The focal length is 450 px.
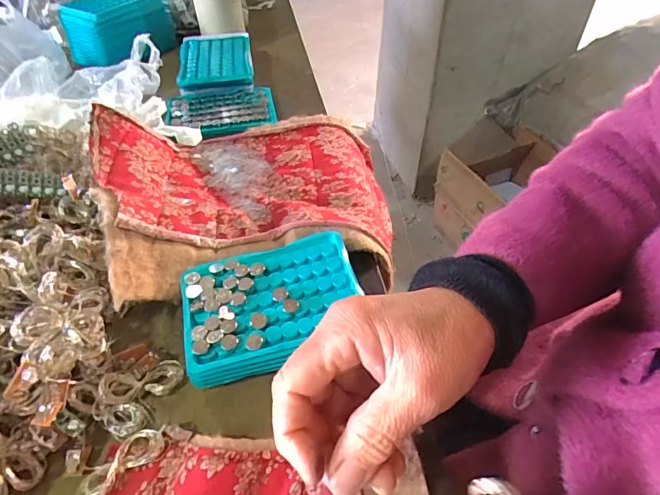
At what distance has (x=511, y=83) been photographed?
122.6cm

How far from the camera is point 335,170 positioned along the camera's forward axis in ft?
1.54

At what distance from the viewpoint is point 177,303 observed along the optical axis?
35.7cm

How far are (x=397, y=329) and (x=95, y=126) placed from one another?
36.8 centimetres

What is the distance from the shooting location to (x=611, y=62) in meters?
1.05

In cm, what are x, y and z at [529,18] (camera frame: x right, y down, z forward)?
(50.2, -57.6, 112.2)

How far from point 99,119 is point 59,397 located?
271mm

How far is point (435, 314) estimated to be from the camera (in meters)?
0.22

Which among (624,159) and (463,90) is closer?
(624,159)

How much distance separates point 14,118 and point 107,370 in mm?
340

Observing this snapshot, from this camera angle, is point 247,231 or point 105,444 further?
point 247,231

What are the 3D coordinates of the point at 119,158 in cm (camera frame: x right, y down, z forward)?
(-20.2, -8.5, 42.6)

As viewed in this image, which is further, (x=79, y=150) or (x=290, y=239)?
(x=79, y=150)

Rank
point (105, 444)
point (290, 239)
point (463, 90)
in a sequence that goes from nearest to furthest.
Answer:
point (105, 444), point (290, 239), point (463, 90)

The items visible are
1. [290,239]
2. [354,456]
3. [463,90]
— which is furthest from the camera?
[463,90]

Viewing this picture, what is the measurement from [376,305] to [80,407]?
215 mm

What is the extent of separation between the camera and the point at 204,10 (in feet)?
2.22

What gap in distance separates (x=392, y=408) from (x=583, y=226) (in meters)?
0.17

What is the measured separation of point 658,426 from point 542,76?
120.4 cm

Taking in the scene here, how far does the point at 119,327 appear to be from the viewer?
345 millimetres

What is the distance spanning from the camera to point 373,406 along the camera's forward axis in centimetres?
21.5

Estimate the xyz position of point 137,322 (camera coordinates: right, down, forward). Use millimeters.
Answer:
(-152, 59, 352)

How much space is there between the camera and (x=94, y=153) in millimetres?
415
